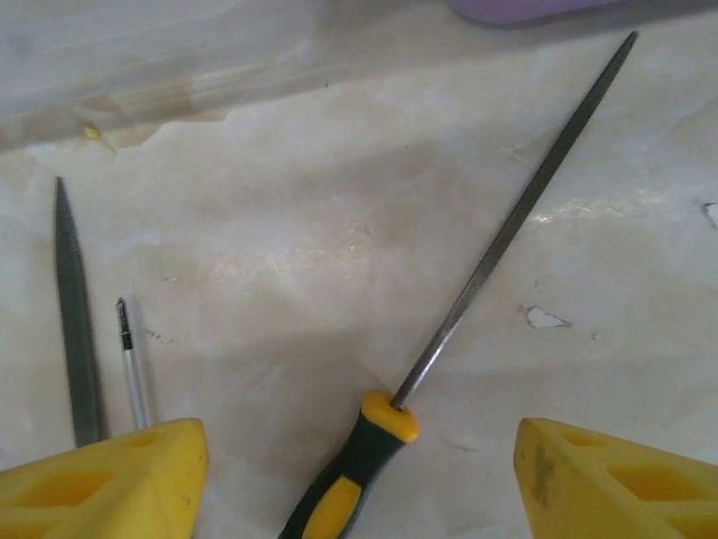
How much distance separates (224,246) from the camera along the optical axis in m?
0.128

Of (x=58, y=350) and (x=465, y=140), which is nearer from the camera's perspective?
(x=465, y=140)

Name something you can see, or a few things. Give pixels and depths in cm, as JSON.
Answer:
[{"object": "yellow-handled screwdriver", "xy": [499, 241], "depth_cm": 11.8}]

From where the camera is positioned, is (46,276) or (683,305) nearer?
(683,305)

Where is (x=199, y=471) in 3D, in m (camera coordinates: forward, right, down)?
(0.090, -0.033, 0.040)

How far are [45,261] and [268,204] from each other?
0.243 feet

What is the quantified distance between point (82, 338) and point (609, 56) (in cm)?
16.7

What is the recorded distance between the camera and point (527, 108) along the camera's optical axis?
0.114m

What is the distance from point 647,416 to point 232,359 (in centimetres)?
11.7

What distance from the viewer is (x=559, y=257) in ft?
0.382

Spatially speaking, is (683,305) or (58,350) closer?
(683,305)

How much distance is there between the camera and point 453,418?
4.89 inches

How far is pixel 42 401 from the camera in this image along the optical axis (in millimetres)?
141

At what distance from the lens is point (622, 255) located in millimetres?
114

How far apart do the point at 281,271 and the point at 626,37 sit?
0.108 metres

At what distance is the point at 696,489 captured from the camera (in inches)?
2.54

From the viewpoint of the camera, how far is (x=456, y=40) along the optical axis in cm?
11.4

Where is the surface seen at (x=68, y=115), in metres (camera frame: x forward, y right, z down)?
(0.129, -0.086, -0.047)
